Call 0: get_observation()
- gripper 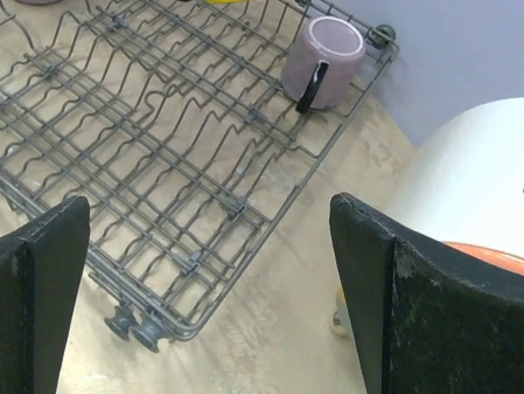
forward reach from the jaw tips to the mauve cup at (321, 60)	34.3cm
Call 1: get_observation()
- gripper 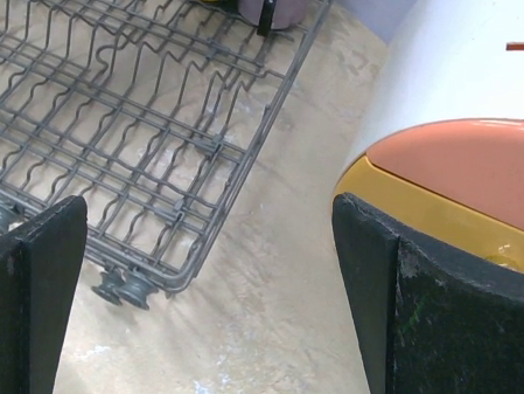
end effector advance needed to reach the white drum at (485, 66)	11.5cm
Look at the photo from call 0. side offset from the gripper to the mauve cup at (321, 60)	Right: 13.1cm
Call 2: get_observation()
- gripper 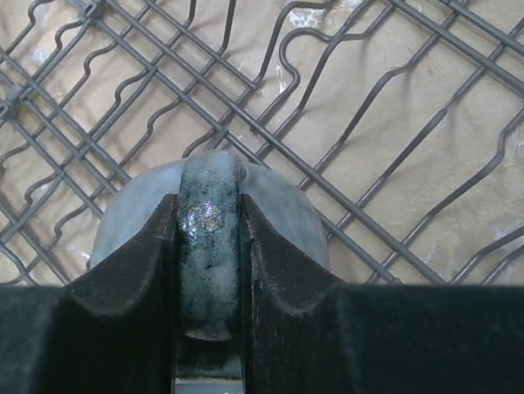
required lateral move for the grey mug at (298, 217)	Right
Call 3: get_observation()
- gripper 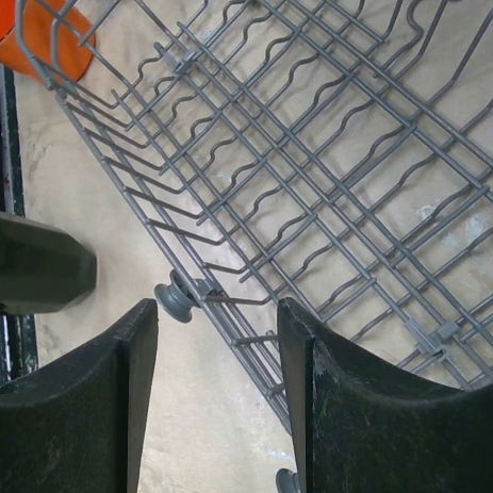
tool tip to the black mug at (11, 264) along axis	10.4cm
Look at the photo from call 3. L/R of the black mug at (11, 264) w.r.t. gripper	Left
